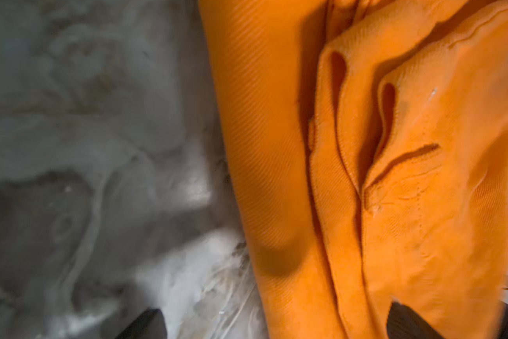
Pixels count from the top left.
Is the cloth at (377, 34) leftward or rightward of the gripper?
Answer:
right
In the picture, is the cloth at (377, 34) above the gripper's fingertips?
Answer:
yes
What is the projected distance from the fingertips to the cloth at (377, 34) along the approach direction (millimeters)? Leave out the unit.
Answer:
39
